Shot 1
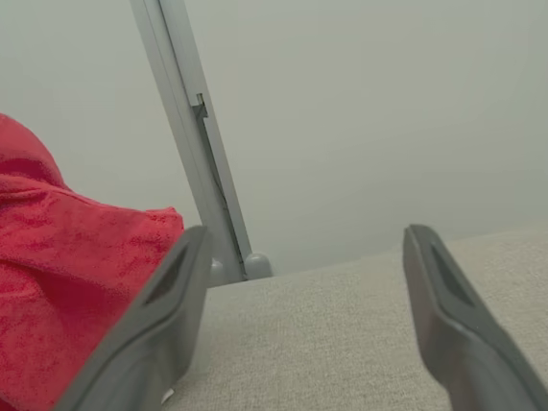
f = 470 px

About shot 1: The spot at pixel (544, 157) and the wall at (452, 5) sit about 10.1in from each other.
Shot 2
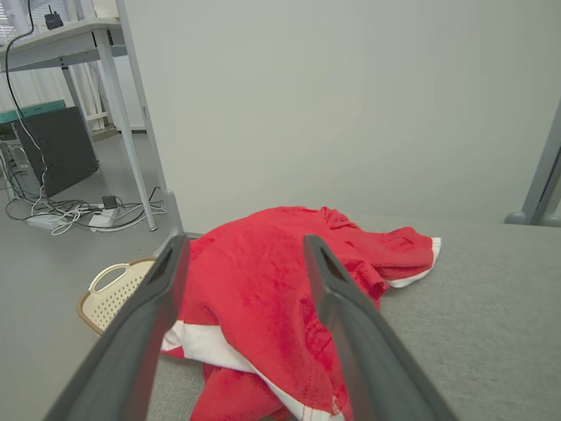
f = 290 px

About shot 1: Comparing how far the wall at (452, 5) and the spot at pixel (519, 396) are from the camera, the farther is the wall at (452, 5).
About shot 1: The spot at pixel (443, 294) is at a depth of 3.2in.
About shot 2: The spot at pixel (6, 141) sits 47.7in from the camera.
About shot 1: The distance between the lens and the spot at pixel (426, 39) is 24.3in.
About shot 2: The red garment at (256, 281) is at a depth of 8.7in.
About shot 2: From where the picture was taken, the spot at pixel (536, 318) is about 9.8in away.
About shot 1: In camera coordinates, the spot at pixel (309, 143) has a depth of 26.8in.
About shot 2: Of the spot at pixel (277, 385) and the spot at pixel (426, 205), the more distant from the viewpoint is the spot at pixel (426, 205).
